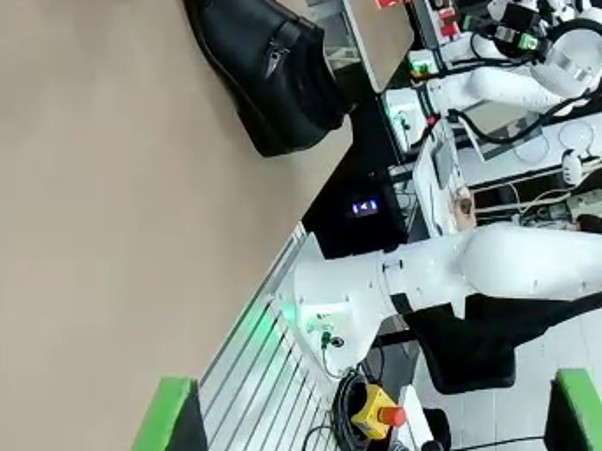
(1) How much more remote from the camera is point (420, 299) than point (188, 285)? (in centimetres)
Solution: 43.5 centimetres
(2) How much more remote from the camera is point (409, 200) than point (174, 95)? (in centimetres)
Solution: 188.0 centimetres
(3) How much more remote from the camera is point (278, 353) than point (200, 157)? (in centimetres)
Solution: 34.0 centimetres
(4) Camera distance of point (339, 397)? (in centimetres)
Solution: 109.0 centimetres
